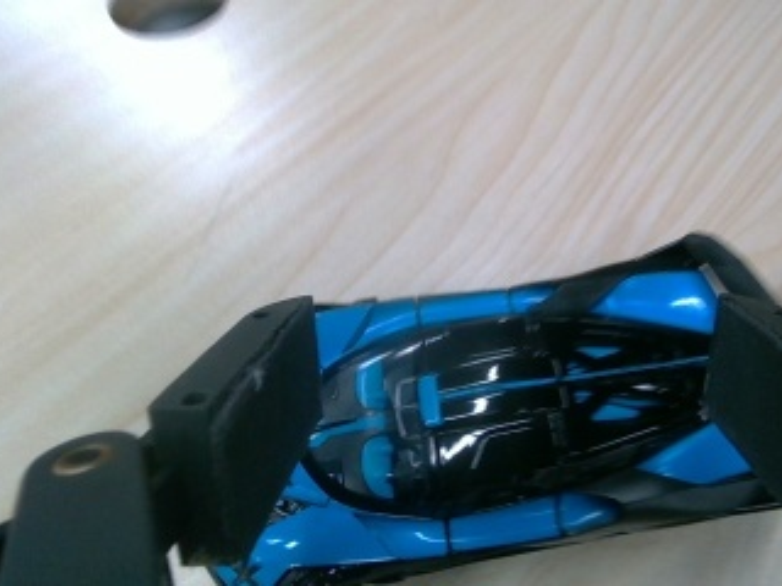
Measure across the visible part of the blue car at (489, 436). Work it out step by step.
Physical size ~ 6.2 cm
Edge pixels: (463, 295), (512, 554)
Size in pixels = sqrt((512 - 463)**2 + (554 - 295)**2) = 264 px
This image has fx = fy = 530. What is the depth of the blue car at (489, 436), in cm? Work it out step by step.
Depth = focal length * physical size / size in pixels = 530 * 6.2 / 264 = 12.4 cm
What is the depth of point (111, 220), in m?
0.176
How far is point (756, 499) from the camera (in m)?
0.116
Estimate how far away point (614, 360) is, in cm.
12.5
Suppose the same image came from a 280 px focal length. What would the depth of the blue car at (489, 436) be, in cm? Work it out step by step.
Depth = focal length * physical size / size in pixels = 280 * 6.2 / 264 = 6.6 cm
